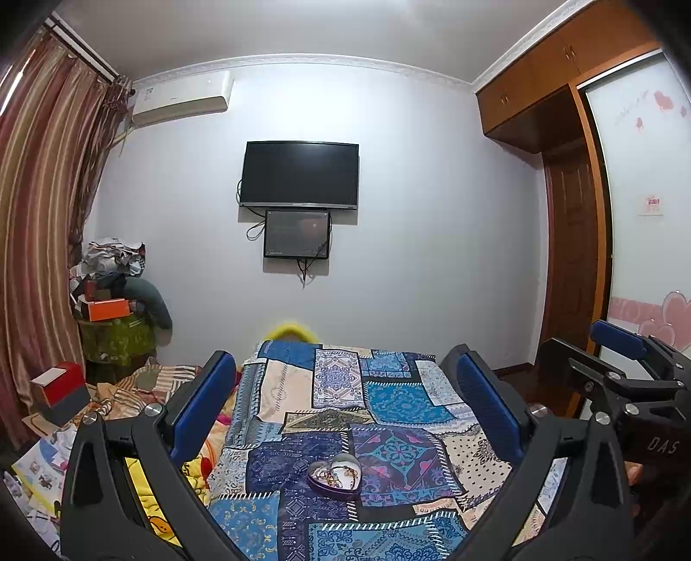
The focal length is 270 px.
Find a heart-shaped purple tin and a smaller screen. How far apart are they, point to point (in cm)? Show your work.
Heart-shaped purple tin: pixel (334, 476), depth ≈ 37.1 cm
Smaller screen: pixel (297, 234), depth ≈ 154.8 cm
Difference across the image ≈ 66.6 cm
Depth difference = 154.8 - 37.1 = 117.7 cm
Total distance = √(difference across the image² + depth difference²) = √(66.6² + 117.7²) = 135.2 cm
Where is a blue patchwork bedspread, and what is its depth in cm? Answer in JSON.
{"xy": [389, 401], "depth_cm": 79.7}
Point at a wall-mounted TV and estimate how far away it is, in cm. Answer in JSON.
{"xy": [300, 175], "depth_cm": 152.3}
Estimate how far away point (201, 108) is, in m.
1.410
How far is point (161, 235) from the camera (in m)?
1.488
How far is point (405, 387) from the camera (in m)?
0.868
